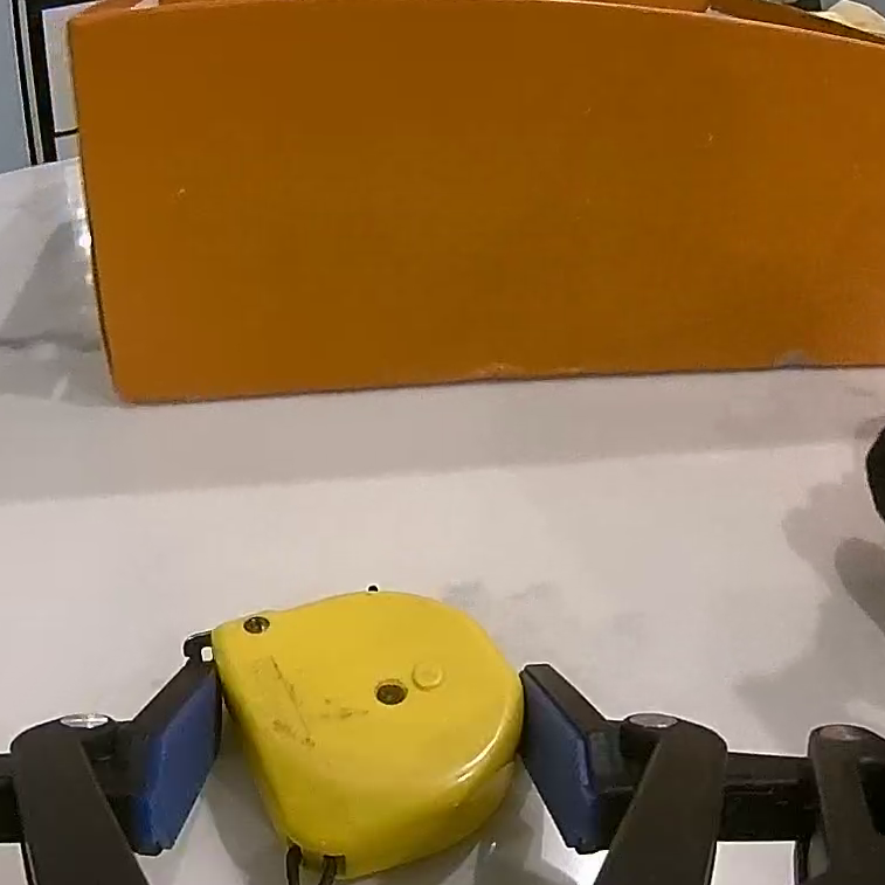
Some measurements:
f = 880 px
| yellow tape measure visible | yes |
